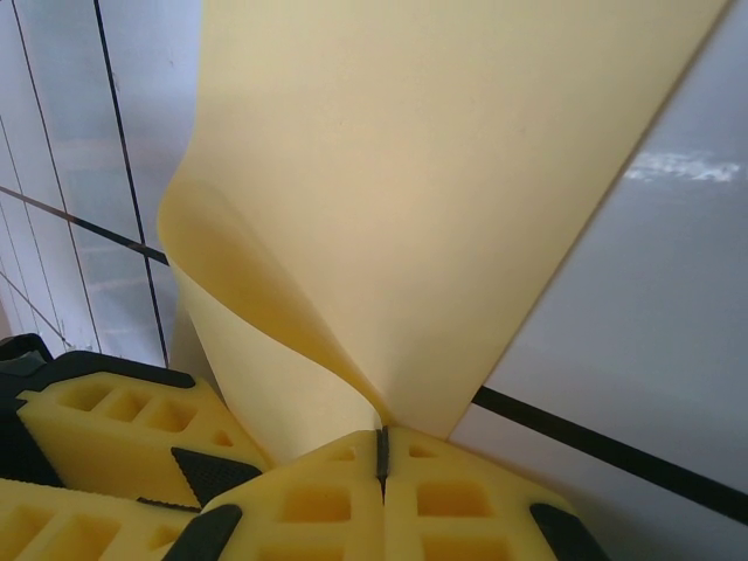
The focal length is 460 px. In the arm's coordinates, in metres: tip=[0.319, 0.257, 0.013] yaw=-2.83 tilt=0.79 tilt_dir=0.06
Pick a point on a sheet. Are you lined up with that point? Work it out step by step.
Sheet: pixel (409, 175)
Where the gripper would land if it went straight down: (395, 448)
Error right in the image ~ 0.006 m
Error up in the image ~ 0.055 m
Image right, in the arm's axes = (cos(yaw), sin(yaw)) = (cos(-2.83), sin(-2.83)) = (-0.952, -0.307)
Image up, in the arm's axes = (-sin(yaw), cos(yaw)) = (0.307, -0.952)
Move = error right * image right + error up * image up = 0.006 * (-0.952, -0.307) + 0.055 * (0.307, -0.952) = (0.011, -0.054) m
New position = tip + move = (0.319, 0.257) + (0.011, -0.054) = (0.330, 0.203) m
Length of the move = sqrt(0.011**2 + (-0.054)**2) = 0.055 m
Lined up (within 0.02 m)? 0.055 >= 0.02, so no
